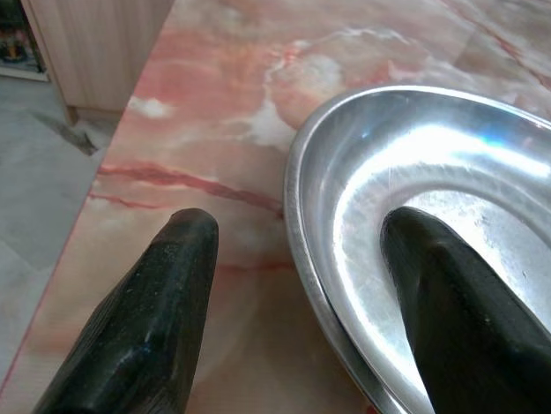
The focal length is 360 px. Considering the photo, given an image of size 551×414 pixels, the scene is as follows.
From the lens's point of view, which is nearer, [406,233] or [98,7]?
[406,233]

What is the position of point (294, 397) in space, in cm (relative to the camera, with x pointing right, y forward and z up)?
(0.6, 11.1, -6.0)

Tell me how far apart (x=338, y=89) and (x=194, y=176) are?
0.122 metres

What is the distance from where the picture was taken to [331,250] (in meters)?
0.142

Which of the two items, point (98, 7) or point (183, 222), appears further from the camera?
point (98, 7)

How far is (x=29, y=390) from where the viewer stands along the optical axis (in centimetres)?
10.1

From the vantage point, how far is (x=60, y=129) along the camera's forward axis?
45.83 inches

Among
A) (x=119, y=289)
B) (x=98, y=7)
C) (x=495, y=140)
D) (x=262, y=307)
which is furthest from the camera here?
(x=98, y=7)

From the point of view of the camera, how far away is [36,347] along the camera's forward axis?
108mm

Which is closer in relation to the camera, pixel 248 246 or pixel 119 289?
pixel 119 289

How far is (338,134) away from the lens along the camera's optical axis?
166mm

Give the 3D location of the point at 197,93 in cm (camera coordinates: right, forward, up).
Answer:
(-4.5, 20.3, 6.5)

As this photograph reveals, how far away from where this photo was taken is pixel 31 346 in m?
0.108

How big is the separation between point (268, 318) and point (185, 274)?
0.209 feet

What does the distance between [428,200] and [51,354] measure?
166 millimetres

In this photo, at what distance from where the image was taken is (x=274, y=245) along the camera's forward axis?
0.476ft

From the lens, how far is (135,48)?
95.7cm

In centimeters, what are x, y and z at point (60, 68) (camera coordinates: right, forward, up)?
(-61.4, 100.7, 39.5)

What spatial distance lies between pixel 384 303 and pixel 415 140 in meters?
0.096

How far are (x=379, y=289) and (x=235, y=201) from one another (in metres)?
0.070

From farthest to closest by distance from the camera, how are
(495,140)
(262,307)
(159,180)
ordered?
1. (495,140)
2. (159,180)
3. (262,307)

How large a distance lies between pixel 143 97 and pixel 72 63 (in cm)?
100.3

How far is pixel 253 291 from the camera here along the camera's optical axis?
0.430 feet
